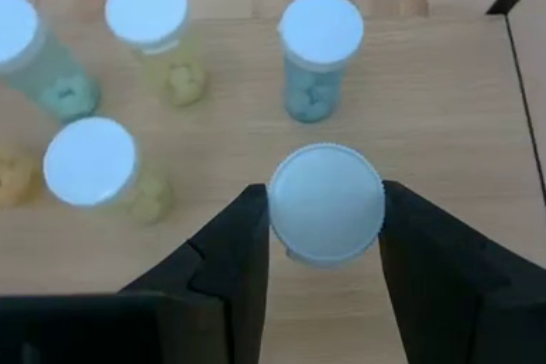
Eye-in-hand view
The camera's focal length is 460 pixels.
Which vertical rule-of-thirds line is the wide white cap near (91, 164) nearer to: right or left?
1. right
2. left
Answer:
2.
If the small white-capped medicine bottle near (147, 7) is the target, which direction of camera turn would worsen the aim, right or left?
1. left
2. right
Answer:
2.
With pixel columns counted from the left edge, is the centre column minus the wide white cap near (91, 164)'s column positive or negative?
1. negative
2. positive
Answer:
2.
